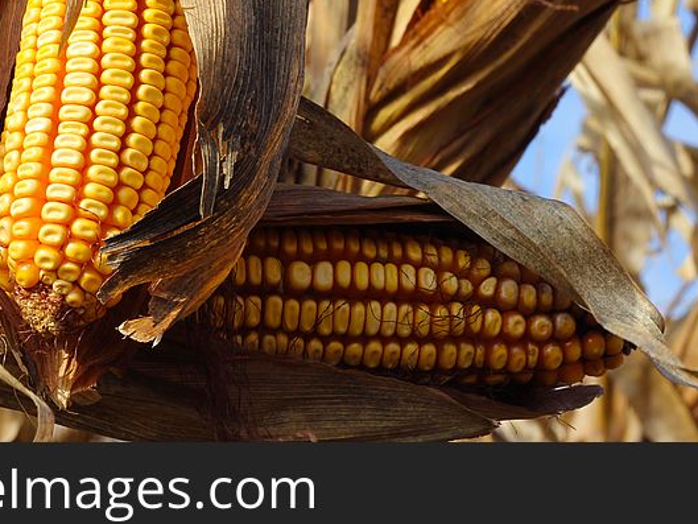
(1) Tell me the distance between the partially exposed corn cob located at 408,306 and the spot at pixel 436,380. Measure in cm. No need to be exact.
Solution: 3 cm
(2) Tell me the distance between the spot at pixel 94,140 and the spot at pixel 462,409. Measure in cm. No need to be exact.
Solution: 15 cm
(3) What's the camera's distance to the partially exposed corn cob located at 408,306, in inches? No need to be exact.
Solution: 22 in
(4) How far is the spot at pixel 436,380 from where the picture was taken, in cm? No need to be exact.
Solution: 58 cm
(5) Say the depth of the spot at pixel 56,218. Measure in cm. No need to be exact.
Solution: 50 cm
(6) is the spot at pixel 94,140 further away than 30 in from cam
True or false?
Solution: false
